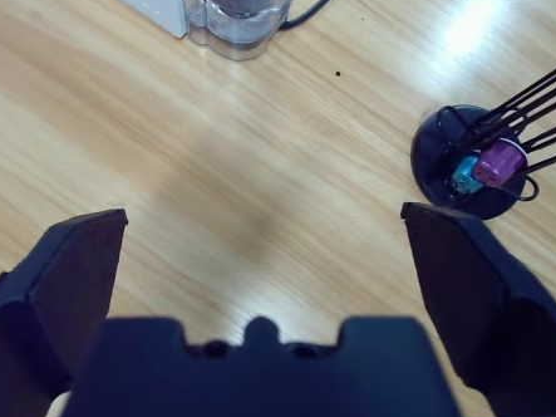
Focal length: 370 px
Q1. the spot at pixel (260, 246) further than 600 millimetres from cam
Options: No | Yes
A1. No

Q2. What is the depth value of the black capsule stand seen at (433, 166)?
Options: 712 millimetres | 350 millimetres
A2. 350 millimetres

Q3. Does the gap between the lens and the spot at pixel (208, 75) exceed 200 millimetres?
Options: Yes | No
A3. Yes

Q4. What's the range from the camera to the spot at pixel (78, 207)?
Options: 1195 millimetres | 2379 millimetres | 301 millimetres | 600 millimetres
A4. 301 millimetres

